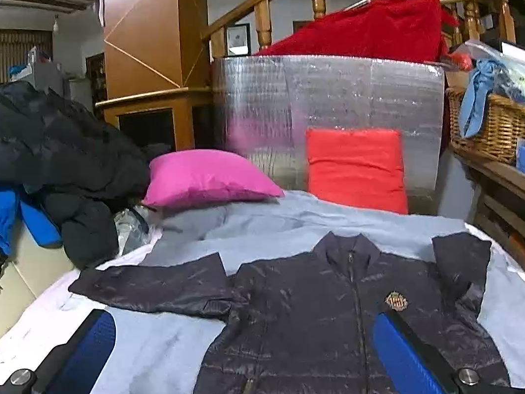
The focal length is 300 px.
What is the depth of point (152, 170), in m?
0.912
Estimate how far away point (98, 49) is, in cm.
394.9
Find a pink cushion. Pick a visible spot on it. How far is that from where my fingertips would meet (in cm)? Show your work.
Where the fingertips would meet: at (242, 303), depth ≈ 13.1 cm
Pink cushion: at (187, 177), depth ≈ 83.3 cm
Ahead = object depth - fingertip depth = 83.3 - 13.1 = 70.2 cm
Right of the fingertips ≈ -15.5 cm
Down from the fingertips ≈ -16.4 cm
Straight-line distance = √(ahead² + right² + down²) = √(70.2² + (-15.5)² + (-16.4)²) = 73.7 cm
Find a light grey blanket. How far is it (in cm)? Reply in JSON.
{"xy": [143, 390], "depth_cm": 41.1}
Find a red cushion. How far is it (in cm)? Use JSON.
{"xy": [355, 167], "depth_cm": 110.6}
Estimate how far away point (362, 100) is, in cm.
111.6
